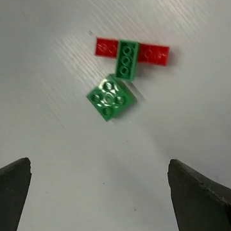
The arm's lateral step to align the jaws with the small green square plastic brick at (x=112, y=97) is 10 millimetres to the right.
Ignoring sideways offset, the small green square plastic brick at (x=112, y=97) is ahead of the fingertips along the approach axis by 89 millimetres.
